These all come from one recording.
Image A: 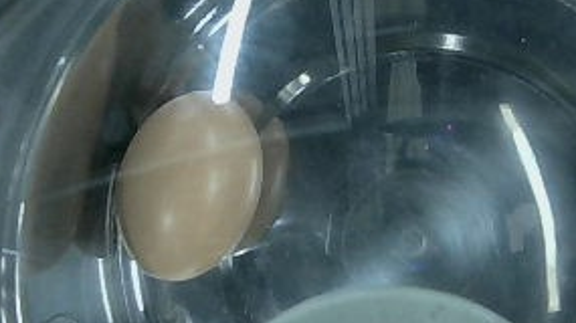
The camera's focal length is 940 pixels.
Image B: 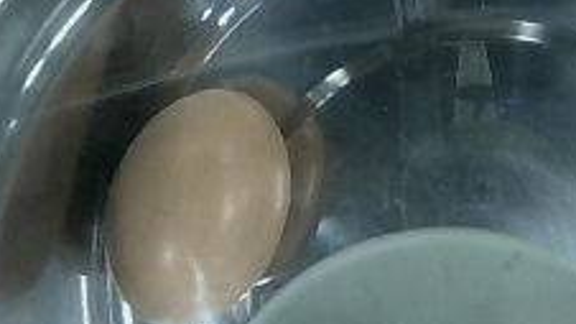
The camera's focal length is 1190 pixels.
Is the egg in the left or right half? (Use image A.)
left
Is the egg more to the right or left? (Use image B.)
left
